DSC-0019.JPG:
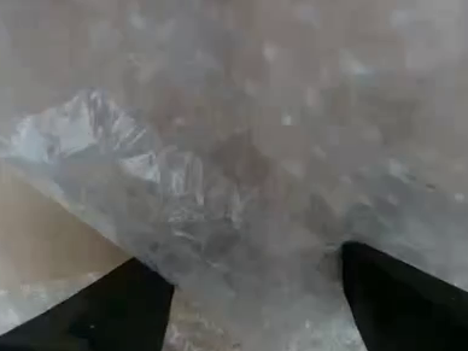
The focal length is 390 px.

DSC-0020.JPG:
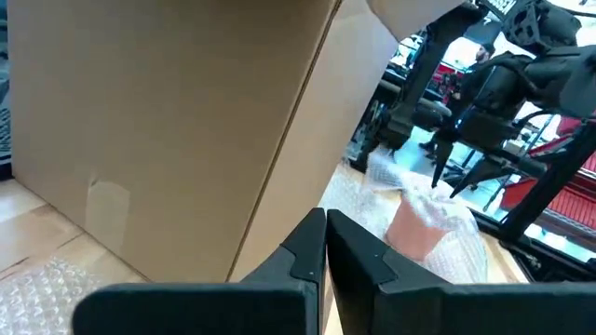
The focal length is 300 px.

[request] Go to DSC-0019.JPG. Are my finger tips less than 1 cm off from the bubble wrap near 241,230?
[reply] No.
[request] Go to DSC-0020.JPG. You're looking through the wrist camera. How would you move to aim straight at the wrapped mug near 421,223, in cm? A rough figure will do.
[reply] 17 right, then 17 down
